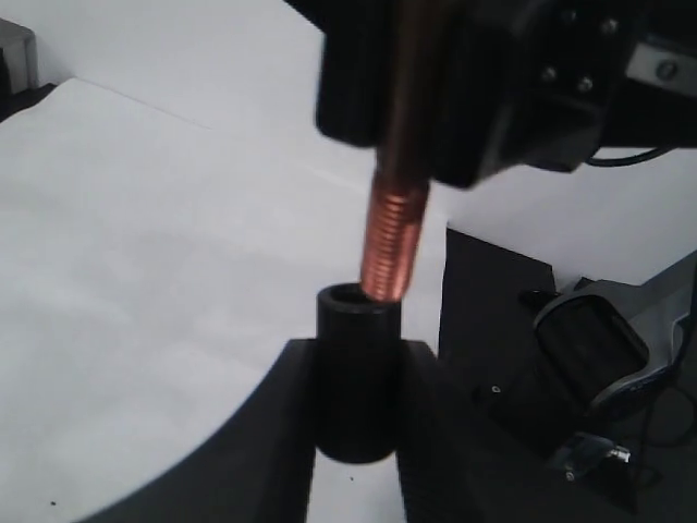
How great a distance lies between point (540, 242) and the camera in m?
0.78

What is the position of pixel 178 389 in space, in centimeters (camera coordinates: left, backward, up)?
(14.8, -46.7, -13.1)

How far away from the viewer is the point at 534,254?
793 millimetres

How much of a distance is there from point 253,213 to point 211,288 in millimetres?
126

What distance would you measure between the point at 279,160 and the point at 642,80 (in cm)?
60.3

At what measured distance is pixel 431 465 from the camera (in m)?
0.07

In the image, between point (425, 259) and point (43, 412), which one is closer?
point (43, 412)

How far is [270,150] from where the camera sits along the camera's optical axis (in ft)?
2.37

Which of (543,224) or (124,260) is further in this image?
(543,224)

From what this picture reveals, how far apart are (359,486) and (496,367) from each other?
0.25 m

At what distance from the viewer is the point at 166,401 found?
458mm

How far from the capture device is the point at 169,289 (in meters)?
0.54

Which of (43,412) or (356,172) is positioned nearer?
(43,412)

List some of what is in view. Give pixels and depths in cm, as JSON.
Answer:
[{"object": "rigid sleeve", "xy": [356, 328], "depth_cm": 10.4}, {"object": "held bolt", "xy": [392, 233], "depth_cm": 11.2}]

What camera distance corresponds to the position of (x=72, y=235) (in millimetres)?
547

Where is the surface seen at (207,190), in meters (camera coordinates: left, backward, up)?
(0.171, -0.649, 0.058)

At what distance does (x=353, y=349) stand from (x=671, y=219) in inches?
29.74

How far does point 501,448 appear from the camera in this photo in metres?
0.08
